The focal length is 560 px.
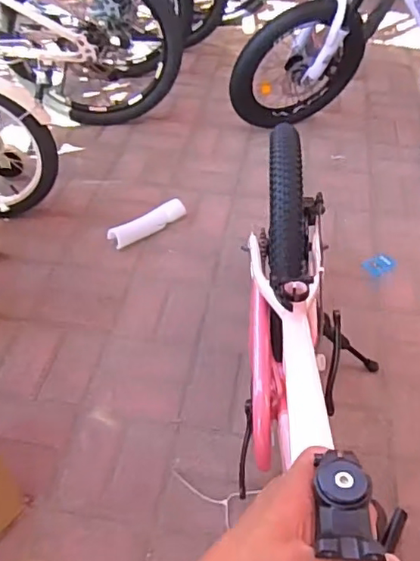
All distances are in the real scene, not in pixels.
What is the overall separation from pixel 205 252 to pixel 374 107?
97.3 cm

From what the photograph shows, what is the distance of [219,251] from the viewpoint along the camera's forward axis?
1447mm

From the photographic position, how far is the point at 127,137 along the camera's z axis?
1.807 metres

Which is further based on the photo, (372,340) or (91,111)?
(91,111)

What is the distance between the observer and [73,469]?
3.281 ft

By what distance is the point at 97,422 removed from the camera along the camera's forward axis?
3.533ft

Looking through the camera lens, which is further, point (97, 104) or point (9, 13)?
point (97, 104)

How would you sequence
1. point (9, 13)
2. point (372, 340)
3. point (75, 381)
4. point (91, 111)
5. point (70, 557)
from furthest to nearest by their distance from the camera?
point (91, 111)
point (9, 13)
point (372, 340)
point (75, 381)
point (70, 557)

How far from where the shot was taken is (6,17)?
1528mm

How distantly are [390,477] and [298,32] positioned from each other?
4.202 feet

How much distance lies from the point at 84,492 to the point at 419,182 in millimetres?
1264

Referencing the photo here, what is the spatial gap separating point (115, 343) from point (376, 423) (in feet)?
1.852

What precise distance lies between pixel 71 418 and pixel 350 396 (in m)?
0.554

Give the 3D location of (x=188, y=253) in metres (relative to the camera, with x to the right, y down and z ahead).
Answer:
(-0.054, -0.068, 1.435)

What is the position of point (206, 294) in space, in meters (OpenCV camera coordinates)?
(-0.007, 0.034, 1.347)

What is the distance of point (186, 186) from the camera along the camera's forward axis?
1662 mm

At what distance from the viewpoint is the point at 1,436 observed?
100.6 centimetres

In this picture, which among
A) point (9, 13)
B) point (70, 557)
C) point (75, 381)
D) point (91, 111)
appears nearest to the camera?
point (70, 557)

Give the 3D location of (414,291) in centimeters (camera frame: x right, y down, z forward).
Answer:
(49.5, 2.7, 136.3)

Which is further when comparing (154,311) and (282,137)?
(154,311)

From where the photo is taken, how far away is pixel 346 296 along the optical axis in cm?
135.0

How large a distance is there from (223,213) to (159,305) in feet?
1.209

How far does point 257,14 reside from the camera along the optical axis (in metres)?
2.390
